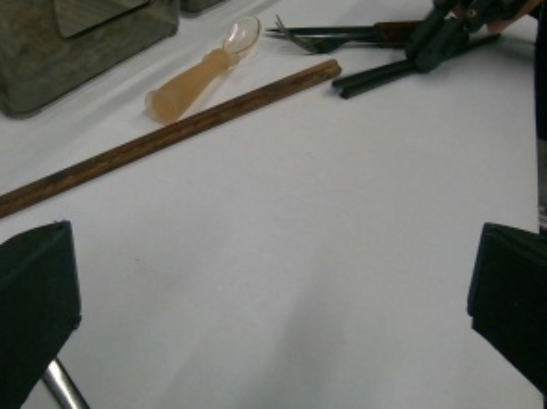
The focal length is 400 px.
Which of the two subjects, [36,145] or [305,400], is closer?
[305,400]

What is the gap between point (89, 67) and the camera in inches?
8.90

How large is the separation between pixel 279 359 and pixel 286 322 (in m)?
0.01

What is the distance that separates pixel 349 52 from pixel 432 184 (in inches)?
5.76

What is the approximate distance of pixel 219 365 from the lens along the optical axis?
0.14 m

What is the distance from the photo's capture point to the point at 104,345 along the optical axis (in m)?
0.14

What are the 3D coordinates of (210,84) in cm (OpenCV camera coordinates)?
(-4.1, -7.8, 25.7)

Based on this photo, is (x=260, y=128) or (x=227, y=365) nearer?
(x=227, y=365)

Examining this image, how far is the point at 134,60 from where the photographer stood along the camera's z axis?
10.18 inches

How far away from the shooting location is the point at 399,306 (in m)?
0.18

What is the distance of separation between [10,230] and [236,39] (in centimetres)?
20.9

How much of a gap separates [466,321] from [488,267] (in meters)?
0.11

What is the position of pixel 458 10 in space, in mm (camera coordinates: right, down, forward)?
(137, -146, 314)

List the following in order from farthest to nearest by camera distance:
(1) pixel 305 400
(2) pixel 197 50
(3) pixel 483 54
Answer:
(3) pixel 483 54 > (2) pixel 197 50 > (1) pixel 305 400

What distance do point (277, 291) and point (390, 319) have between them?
0.05m

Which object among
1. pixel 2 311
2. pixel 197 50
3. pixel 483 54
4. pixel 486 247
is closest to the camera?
pixel 2 311

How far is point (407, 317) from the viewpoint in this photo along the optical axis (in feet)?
0.57

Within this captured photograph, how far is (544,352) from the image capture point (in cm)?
7.2

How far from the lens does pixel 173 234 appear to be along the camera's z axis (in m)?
0.17

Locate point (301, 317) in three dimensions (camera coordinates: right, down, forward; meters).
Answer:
(0.011, 0.045, 0.162)

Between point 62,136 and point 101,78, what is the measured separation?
0.06 meters

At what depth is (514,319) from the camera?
7.7 cm

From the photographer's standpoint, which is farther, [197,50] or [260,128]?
[197,50]
